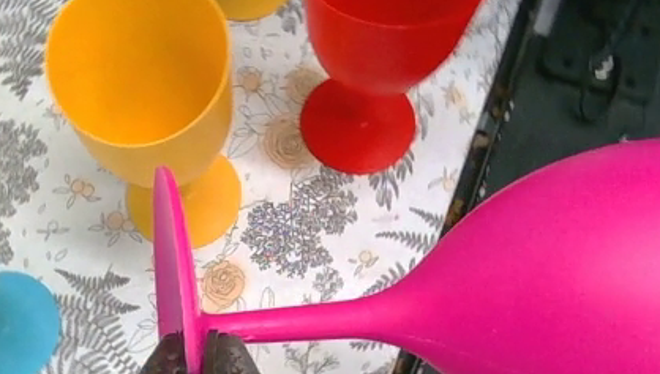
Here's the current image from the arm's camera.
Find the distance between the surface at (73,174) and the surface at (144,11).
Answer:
16.5 cm.
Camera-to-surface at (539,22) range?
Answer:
50.4 cm.
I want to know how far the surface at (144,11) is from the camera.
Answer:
31.6 cm.
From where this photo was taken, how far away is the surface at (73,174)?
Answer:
43.8 cm.
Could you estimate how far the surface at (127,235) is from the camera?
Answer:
42.4 cm.
